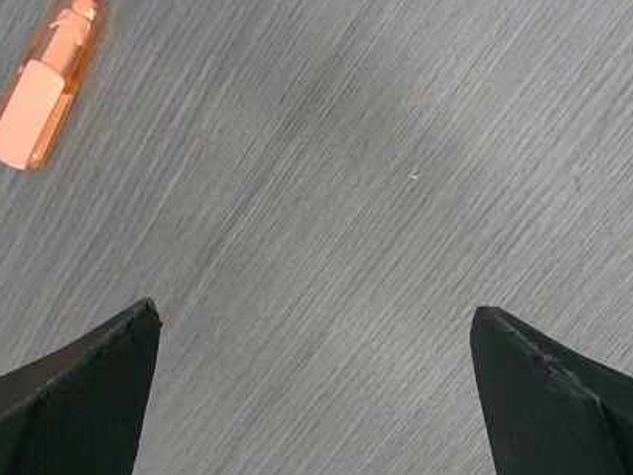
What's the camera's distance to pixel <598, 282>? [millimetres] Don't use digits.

two hundred seventy-two millimetres

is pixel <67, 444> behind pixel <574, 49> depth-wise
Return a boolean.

false

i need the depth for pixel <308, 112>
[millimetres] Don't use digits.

two hundred seventy millimetres

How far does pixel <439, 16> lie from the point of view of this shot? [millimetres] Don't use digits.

two hundred fifty-four millimetres

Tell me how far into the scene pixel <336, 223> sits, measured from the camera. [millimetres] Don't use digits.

two hundred eighty millimetres

